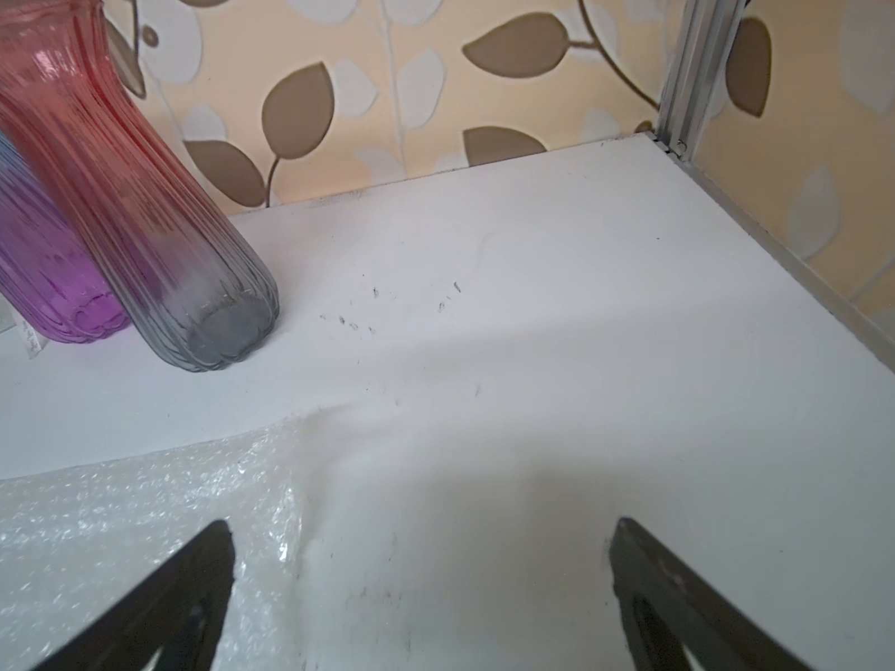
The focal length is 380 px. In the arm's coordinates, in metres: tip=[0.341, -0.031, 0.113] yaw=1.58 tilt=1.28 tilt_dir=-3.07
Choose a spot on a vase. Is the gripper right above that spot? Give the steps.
Vase: pixel (17, 57)
Where the gripper would land: (455, 630)
Error right in the picture: about -0.177 m
Error up in the picture: about 0.182 m
Picture right, in the arm's axes = (cos(yaw), sin(yaw)) = (cos(1.58), sin(1.58)) = (-0.009, 1.000)
Picture up, in the arm's axes = (-sin(yaw), cos(yaw)) = (-1.000, -0.009)
Move = error right * picture right + error up * picture up = -0.177 * (-0.009, 1.000) + 0.182 * (-1.000, -0.009) = (-0.180, -0.179) m
Target = tip + move = (0.341, -0.031) + (-0.180, -0.179) = (0.161, -0.210) m
Distance to move = sqrt((-0.180)^2 + (-0.179)^2) = 0.254 m
Lined up (within 0.02 m)? 0.254 >= 0.02, so no
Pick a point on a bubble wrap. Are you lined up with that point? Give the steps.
Bubble wrap: pixel (2, 562)
Where the gripper would land: (455, 630)
Error right in the picture: about -0.266 m
Error up in the picture: about 0.036 m
Picture right, in the arm's axes = (cos(yaw), sin(yaw)) = (cos(1.58), sin(1.58)) = (-0.009, 1.000)
Picture up, in the arm's axes = (-sin(yaw), cos(yaw)) = (-1.000, -0.009)
Move = error right * picture right + error up * picture up = -0.266 * (-0.009, 1.000) + 0.036 * (-1.000, -0.009) = (-0.034, -0.266) m
Target = tip + move = (0.341, -0.031) + (-0.034, -0.266) = (0.307, -0.297) m
Distance to move = sqrt((-0.034)^2 + (-0.266)^2) = 0.268 m
Lined up (within 0.02 m)? 0.268 >= 0.02, so no
